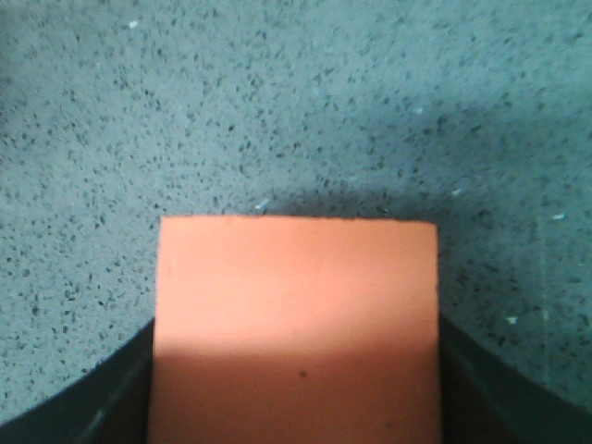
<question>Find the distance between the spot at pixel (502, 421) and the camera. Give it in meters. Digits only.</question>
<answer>0.065</answer>
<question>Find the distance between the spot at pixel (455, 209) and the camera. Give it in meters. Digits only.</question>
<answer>0.157</answer>
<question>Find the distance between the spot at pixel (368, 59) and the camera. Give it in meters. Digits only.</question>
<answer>0.172</answer>
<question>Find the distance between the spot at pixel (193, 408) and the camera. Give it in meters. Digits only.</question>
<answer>0.070</answer>
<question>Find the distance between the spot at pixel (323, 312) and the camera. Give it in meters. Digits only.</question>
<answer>0.089</answer>
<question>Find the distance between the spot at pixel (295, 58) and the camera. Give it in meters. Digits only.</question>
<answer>0.177</answer>
